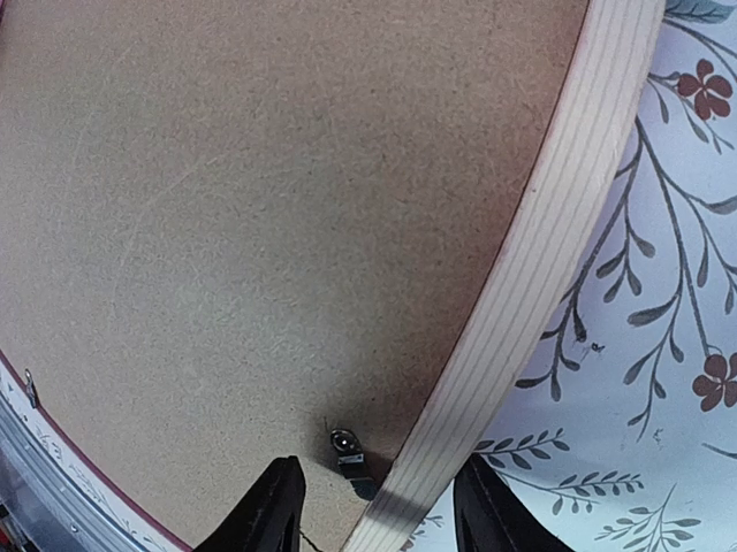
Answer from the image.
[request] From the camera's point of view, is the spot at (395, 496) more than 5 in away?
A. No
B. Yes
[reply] A. No
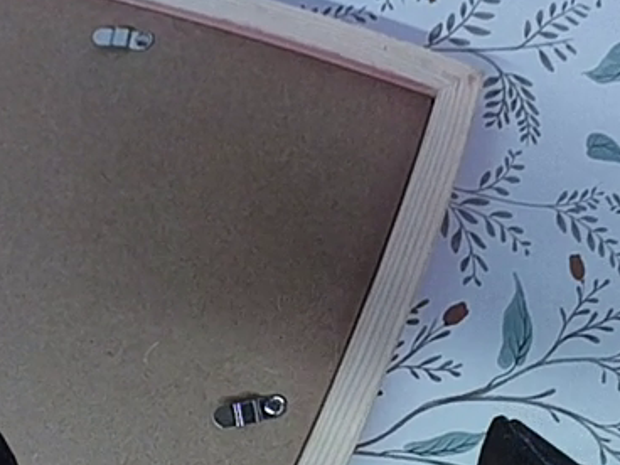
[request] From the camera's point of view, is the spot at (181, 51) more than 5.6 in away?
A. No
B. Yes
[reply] B. Yes
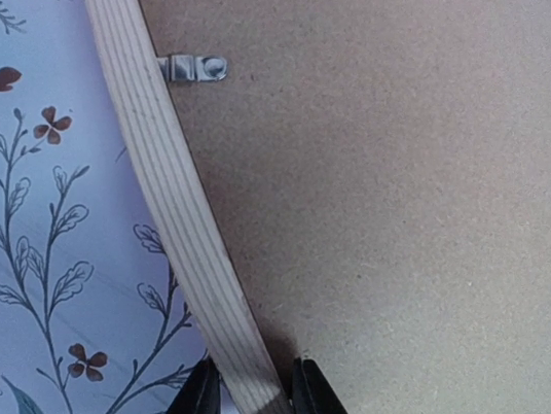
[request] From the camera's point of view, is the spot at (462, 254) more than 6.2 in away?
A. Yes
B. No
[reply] B. No
